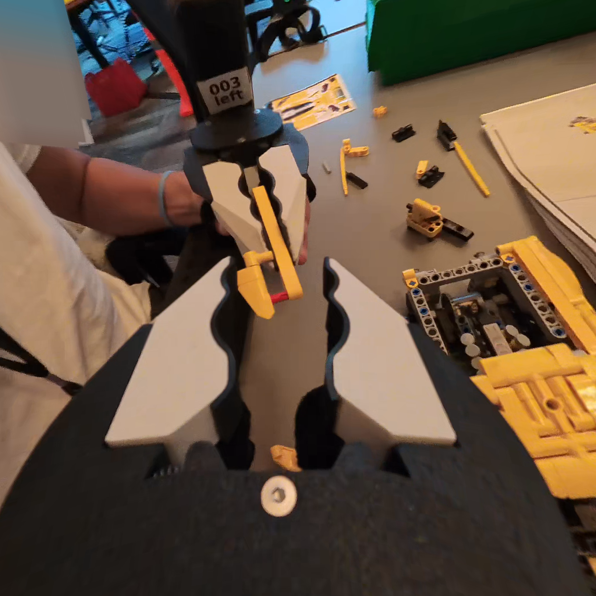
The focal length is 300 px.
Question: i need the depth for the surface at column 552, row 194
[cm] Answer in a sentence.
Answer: The camera is separated from the surface at column 552, row 194 by 26.1 cm.

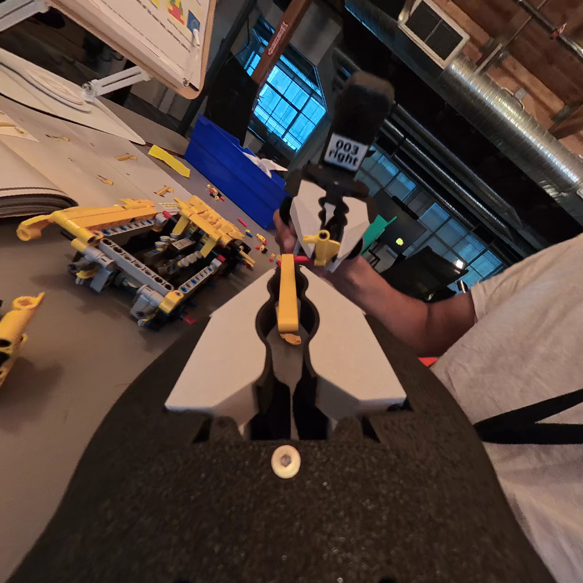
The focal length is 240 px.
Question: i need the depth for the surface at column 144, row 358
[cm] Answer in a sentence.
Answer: The camera is separated from the surface at column 144, row 358 by 16.9 cm.

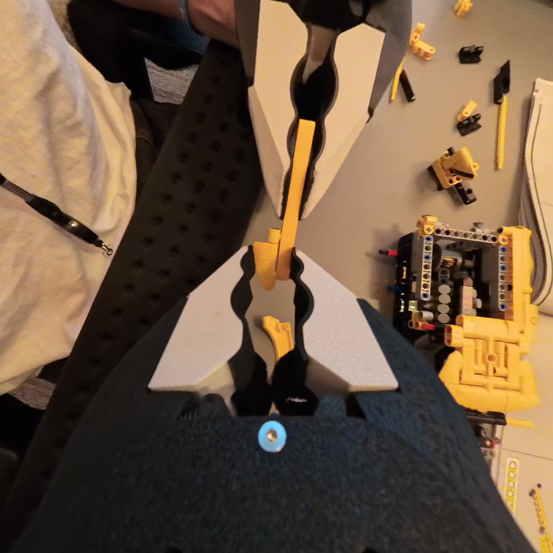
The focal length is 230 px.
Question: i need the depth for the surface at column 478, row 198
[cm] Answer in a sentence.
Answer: The camera is separated from the surface at column 478, row 198 by 24.7 cm.

